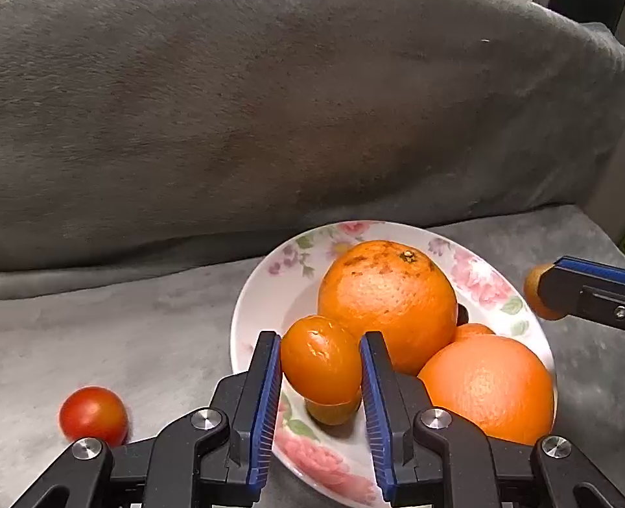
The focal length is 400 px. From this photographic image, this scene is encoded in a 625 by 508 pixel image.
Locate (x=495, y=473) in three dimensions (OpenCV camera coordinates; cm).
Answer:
(3.4, 4.2, 6.2)

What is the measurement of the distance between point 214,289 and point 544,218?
32.2cm

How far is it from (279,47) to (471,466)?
0.172 meters

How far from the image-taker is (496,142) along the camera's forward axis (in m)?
0.278

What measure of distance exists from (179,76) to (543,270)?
0.181 metres

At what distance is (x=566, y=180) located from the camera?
0.344 m

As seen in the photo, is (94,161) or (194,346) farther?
(194,346)

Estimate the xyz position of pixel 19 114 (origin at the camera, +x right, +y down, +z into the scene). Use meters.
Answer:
(-0.130, -0.060, 0.132)

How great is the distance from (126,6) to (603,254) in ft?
1.423

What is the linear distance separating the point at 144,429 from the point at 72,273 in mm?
111

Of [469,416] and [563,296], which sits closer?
[469,416]

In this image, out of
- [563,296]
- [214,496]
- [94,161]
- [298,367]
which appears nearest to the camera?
[214,496]

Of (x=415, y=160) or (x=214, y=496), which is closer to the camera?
(x=214, y=496)

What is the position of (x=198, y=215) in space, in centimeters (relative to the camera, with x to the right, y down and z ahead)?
(-6.4, -2.1, 21.5)

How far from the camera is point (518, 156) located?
0.296 meters

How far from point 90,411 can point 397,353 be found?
0.456 feet

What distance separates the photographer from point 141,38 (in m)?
0.135

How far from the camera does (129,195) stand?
0.613 feet

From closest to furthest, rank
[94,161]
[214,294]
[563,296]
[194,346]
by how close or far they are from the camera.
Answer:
[563,296] < [94,161] < [194,346] < [214,294]

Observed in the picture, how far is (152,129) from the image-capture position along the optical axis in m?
0.165

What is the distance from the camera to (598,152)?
0.335 m

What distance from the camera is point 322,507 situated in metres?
0.154

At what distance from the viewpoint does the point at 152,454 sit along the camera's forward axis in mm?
69
